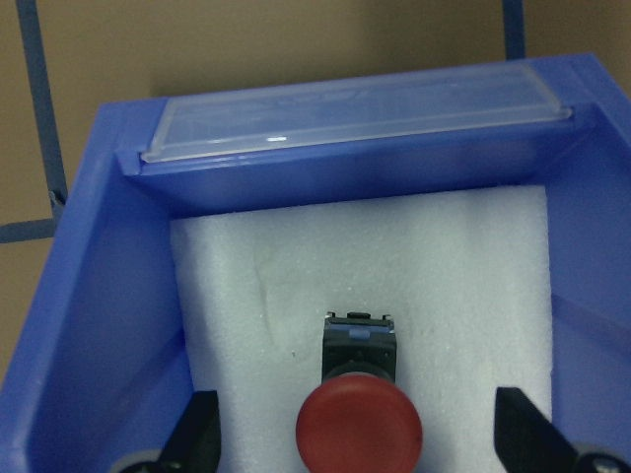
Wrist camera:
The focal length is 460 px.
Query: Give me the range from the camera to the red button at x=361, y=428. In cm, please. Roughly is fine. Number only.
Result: 14
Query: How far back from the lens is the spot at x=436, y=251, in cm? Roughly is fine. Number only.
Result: 21
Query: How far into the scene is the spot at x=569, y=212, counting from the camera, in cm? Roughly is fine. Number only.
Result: 19
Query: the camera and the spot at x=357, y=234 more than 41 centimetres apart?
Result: no
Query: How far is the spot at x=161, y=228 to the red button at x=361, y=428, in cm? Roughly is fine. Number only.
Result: 12
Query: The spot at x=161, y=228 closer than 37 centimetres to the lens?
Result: yes
